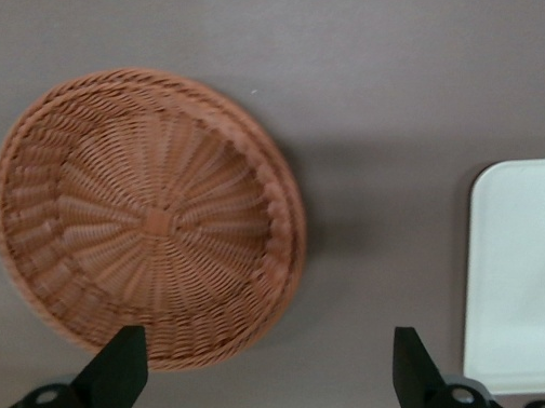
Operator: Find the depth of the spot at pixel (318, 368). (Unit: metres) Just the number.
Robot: 0.479
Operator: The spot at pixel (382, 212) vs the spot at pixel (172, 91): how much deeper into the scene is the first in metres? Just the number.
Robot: 0.069
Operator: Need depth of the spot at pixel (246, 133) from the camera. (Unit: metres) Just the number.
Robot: 0.353
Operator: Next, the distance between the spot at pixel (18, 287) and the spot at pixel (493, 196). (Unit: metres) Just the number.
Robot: 0.474
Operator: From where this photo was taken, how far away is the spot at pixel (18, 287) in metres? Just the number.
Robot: 0.425
